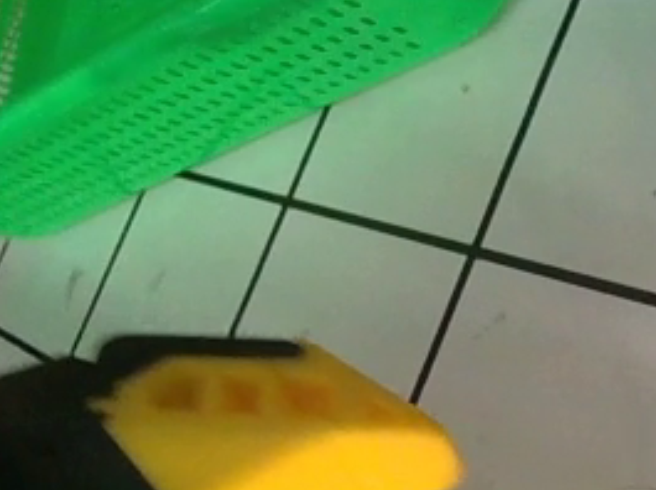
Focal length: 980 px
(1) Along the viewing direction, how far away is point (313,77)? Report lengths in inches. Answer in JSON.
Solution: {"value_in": 14.2}
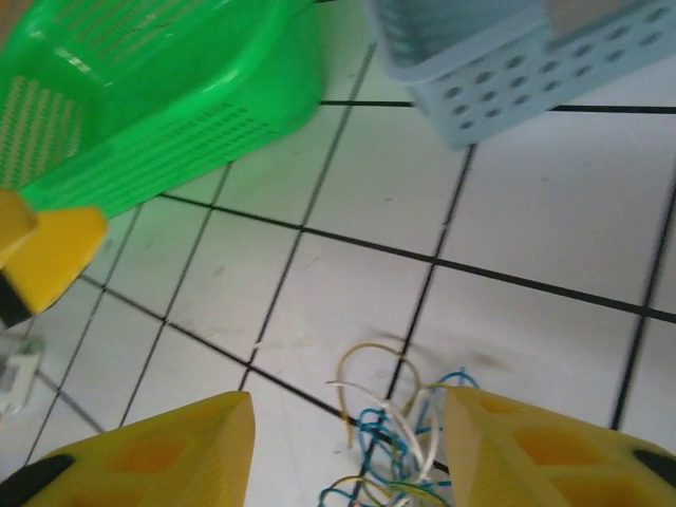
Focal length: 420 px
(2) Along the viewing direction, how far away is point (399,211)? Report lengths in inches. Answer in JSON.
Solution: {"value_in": 10.2}
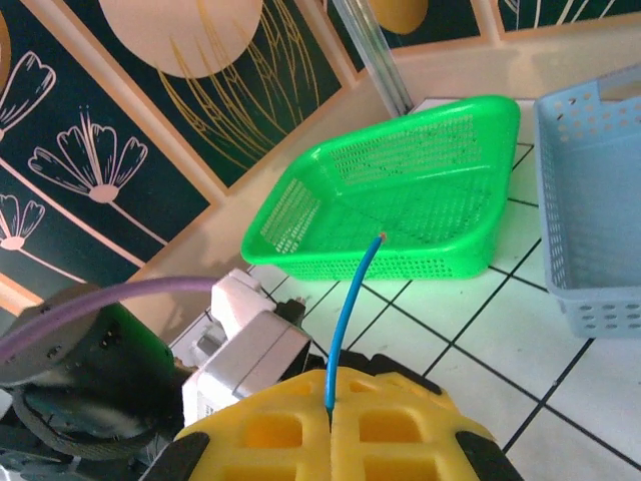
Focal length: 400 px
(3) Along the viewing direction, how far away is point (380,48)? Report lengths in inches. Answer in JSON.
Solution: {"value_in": 30.5}
